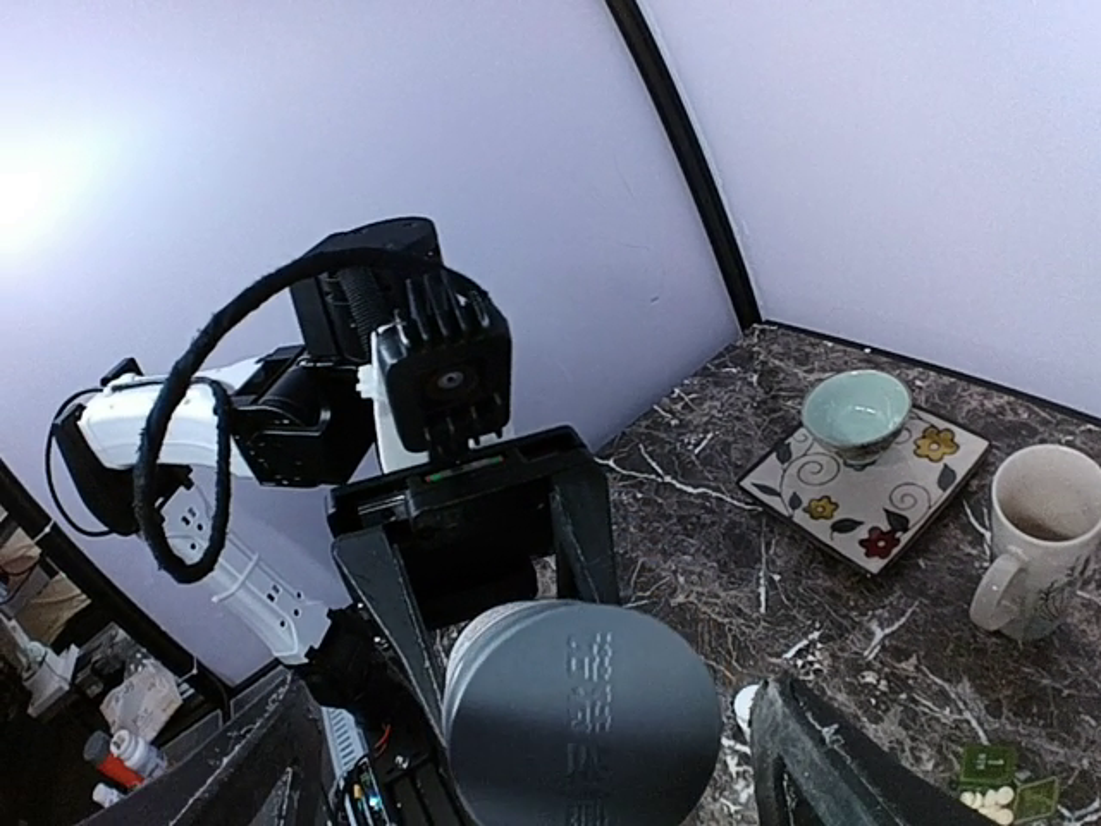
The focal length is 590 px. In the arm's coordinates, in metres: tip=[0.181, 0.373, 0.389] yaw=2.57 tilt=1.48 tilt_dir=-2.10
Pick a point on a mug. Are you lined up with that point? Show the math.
Mug: at (1045, 494)
Where the gripper would land if it went straight down: (536, 713)
Gap right in the image: about 0.291 m
Gap up in the image: about 0.192 m
Image right, in the arm's axes = (cos(yaw), sin(yaw)) = (cos(2.57), sin(2.57)) = (-0.841, 0.541)
Image up, in the arm's axes = (-sin(yaw), cos(yaw)) = (-0.541, -0.841)
Move = gap right * image right + gap up * image up = 0.291 * (-0.841, 0.541) + 0.192 * (-0.541, -0.841) = (-0.349, -0.004) m
New position = tip + move = (0.181, 0.373) + (-0.349, -0.004) = (-0.168, 0.369) m
Distance to move = sqrt((-0.349)^2 + (-0.004)^2) = 0.349 m
Lined up (within 0.02 m)? 0.349 >= 0.02, so no
